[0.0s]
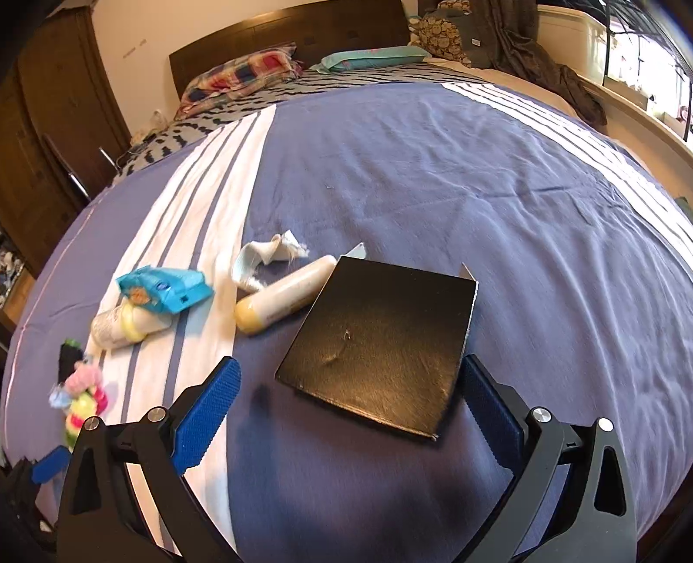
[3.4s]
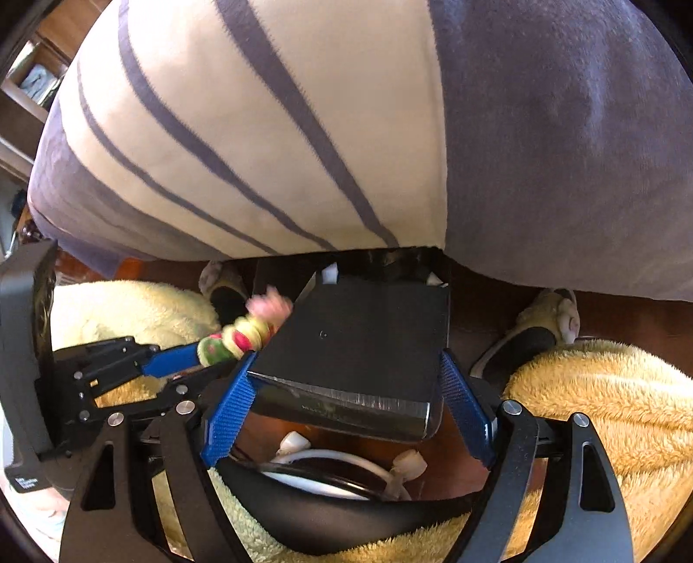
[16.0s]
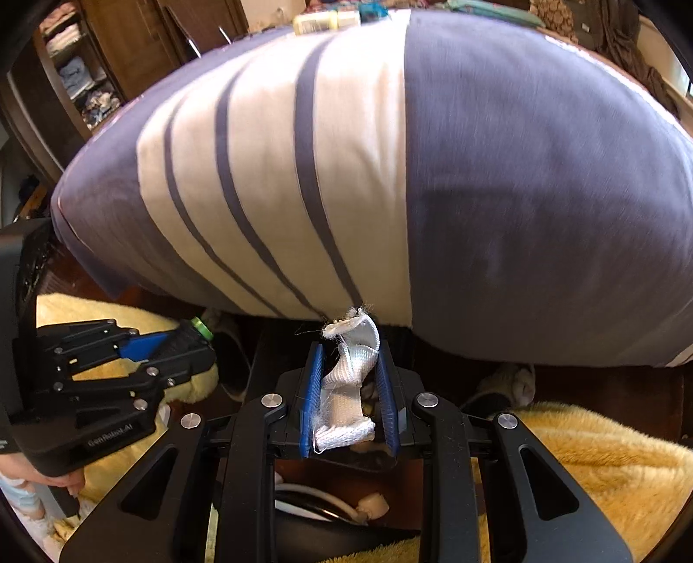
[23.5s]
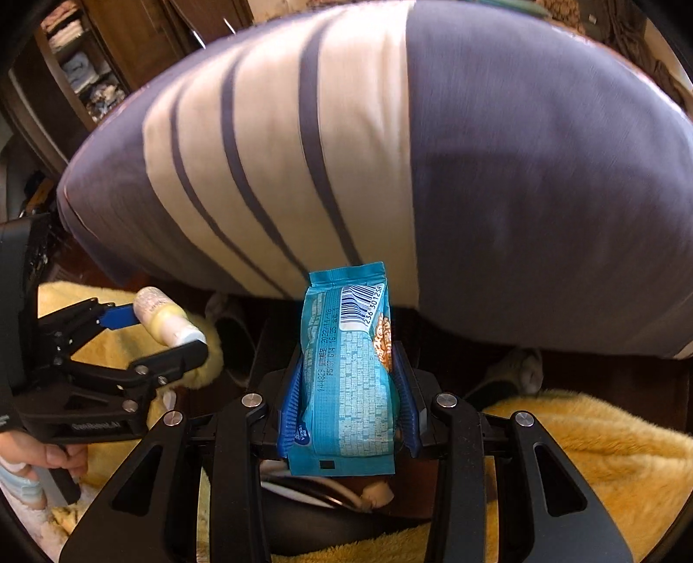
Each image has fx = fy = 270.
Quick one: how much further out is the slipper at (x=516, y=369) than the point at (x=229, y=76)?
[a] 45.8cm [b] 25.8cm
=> b
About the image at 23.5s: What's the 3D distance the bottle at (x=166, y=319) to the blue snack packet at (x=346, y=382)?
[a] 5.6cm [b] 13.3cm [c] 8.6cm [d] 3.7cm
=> b
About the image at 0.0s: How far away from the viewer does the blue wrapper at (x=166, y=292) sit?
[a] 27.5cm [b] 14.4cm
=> b
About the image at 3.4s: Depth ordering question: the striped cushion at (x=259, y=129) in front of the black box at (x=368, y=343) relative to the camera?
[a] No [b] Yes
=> b
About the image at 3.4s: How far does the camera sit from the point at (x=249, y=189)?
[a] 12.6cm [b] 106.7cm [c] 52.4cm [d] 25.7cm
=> a
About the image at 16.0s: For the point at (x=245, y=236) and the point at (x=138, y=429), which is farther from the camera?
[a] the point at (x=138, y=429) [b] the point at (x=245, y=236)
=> b
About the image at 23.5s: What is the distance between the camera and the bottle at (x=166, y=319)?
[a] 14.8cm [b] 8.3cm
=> a
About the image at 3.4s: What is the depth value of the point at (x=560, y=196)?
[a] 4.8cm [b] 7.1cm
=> b
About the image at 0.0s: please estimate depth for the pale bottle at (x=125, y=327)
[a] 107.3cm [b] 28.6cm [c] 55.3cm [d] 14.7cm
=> d
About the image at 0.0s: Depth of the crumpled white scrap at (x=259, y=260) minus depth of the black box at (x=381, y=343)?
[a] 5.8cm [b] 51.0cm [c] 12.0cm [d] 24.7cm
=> a
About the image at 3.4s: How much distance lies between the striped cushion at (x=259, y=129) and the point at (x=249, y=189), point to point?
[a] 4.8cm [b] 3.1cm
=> a
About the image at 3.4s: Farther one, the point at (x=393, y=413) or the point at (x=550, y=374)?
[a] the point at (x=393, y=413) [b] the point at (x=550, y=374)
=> b
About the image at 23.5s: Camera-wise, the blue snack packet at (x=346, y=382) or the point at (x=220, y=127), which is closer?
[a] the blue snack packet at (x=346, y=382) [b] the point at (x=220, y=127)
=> a
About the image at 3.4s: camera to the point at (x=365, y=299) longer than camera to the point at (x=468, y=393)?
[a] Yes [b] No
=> a
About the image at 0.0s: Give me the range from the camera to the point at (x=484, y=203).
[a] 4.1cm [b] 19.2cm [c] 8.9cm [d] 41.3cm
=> b
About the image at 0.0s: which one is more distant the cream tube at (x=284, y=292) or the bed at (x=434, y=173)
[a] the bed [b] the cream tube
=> a
